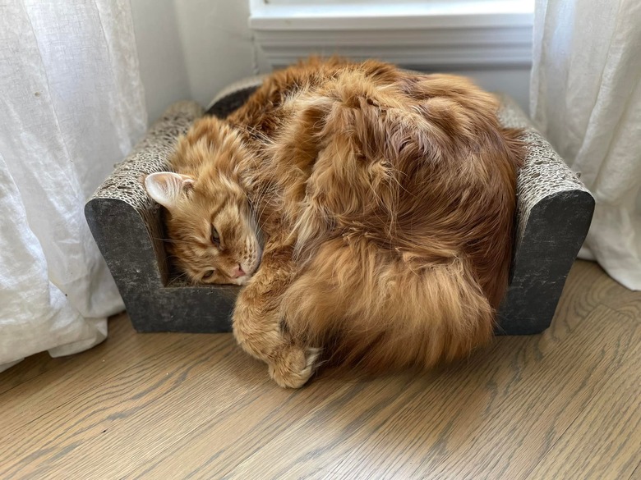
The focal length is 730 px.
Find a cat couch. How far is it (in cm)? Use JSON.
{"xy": [212, 307], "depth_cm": 76.9}
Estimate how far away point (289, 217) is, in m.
0.716
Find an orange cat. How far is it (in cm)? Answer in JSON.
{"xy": [349, 217], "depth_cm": 68.2}
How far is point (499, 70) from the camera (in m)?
0.963
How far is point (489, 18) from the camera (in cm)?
89.8
